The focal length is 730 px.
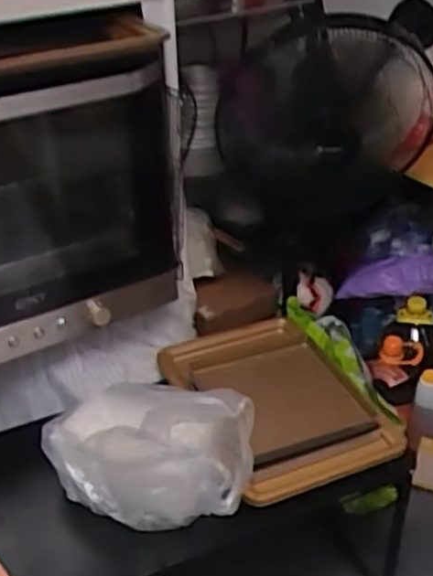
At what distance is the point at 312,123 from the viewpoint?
1.47 metres

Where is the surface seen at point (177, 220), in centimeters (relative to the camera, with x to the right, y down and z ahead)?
(-8.4, -14.2, 156.8)

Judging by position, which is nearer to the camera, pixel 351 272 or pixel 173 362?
pixel 173 362

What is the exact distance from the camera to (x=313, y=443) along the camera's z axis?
1.34m

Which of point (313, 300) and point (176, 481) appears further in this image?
point (313, 300)

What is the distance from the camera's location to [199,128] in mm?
1767

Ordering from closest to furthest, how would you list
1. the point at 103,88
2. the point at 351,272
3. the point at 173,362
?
the point at 103,88 → the point at 173,362 → the point at 351,272

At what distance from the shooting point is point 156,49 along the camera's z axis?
130.4 centimetres

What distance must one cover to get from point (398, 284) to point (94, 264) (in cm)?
87.5

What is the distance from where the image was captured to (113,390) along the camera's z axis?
131.3 cm

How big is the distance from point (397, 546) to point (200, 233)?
978mm

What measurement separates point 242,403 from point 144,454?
0.18m

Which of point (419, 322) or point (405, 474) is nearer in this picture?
point (405, 474)

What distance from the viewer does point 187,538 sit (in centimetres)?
118.0

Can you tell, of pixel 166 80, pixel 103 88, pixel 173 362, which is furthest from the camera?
pixel 173 362

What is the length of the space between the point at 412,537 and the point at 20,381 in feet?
3.31

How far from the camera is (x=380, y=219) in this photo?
2107 millimetres

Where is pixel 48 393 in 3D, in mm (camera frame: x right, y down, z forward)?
(-377, 237, 1623)

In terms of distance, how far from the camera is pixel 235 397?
3.558 feet

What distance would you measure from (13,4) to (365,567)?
1397 millimetres

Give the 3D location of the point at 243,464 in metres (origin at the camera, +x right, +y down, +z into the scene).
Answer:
(0.044, 0.281, 1.145)

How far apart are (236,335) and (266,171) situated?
37.4cm

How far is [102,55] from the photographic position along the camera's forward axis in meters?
1.23
